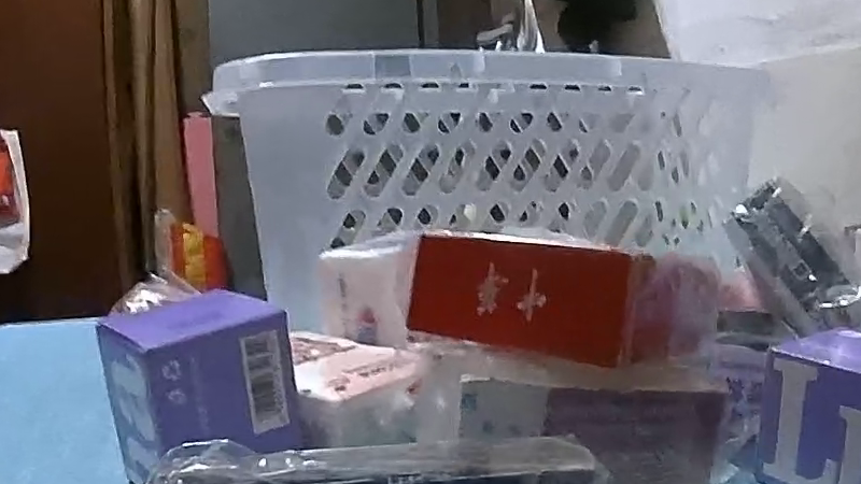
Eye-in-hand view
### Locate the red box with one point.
(528, 299)

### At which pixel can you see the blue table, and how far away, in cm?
(12, 423), 27.1 cm

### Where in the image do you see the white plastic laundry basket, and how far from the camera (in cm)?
(496, 154), 35.0 cm

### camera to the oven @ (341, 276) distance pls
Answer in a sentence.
I'd need a view that shows the oven, and this one doesn't.

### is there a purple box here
Yes

